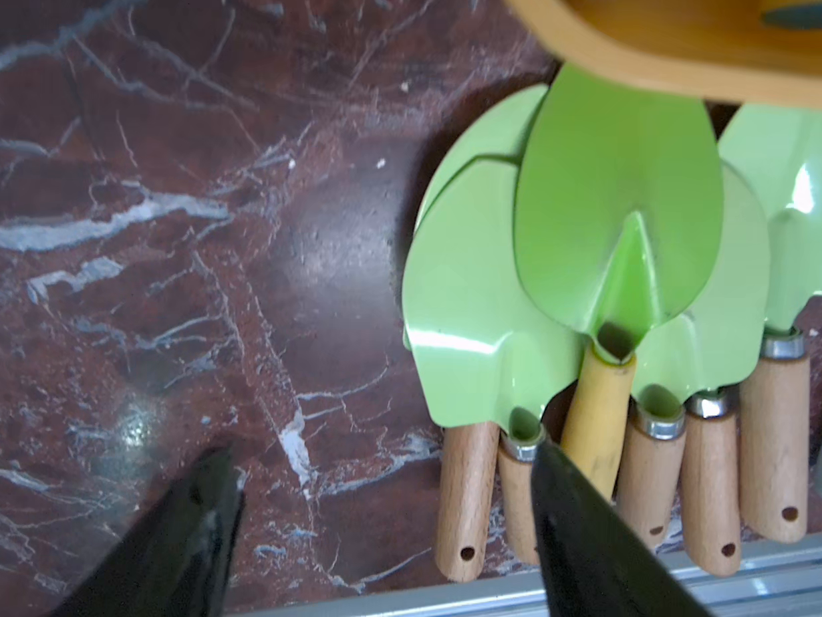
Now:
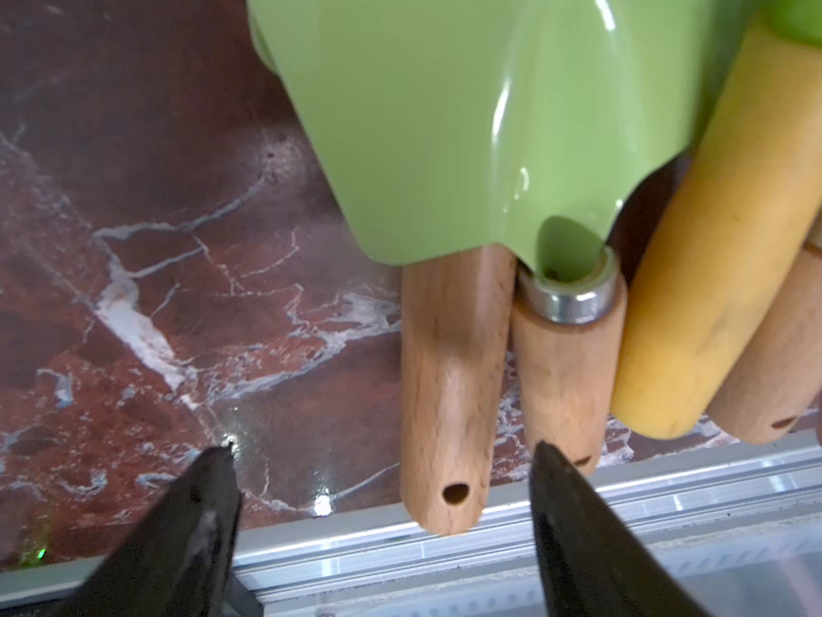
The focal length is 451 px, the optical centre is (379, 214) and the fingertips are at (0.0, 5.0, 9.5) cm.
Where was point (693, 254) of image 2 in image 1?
[579, 430]
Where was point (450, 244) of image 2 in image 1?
[469, 419]
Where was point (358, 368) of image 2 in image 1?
[409, 479]
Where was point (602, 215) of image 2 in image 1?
[538, 409]
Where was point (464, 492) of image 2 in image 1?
[471, 553]
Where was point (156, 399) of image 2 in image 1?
[289, 491]
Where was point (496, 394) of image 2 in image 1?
[488, 495]
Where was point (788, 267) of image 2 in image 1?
[622, 440]
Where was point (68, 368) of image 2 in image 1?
[250, 467]
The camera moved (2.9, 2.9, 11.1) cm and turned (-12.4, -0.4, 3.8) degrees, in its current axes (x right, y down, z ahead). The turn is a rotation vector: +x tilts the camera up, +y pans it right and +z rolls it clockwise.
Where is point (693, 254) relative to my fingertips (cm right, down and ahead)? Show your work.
Match in image 1: (579, 430)
Lens distortion: small
With the camera's turn undone = (579, 430) rotated by (12.4, 0.4, -3.8) degrees = (578, 308)
Disparity in x = 578 - 693 = -115 px
Pixels from centre = 578 - 379 = 199 px
Depth = (focal length * move right - pixels from centre * move ahead) / disparity = (451 * 2.9 - 199 * 11.1) / (-115) = (1307.9 - 2208.9) / (-115) = -901 / (-115) = 7.8 cm
Right of the camera = (x - centre x) * depth / focal length = (693 - 379) * 7.8 / 451 = 5.4 cm
Down from the camera = (y - centre y) * depth / focal length = (254 - 214) * 7.8 / 451 = 0.7 cm
Offset = (right, down, depth) - fingertips = (5.4, 0.7, 7.8) - (0.0, 5.0, 9.5) = (5.4, -4.3, -1.7) cm
If I closed now, would that point be between the fingertips? no
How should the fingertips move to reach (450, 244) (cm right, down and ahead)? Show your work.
Match in image 1: (469, 419)
Lens distortion: small, but non-square pixels can throw off triangulation
Depth ≈ 7.7 cm
Right of the camera = (x - centre x) * depth / focal length = (450 - 379) * 7.7 / 451 = 1.2 cm
Down from the camera = (y - centre y) * depth / focal length = (244 - 214) * 7.7 / 451 = 0.5 cm
Offset = (right, down, depth) - fingertips = (1.2, 0.5, 7.7) - (0.0, 5.0, 9.5) = (1.2, -4.5, -1.8) cm
If I closed now, would that point be between the fingertips? no
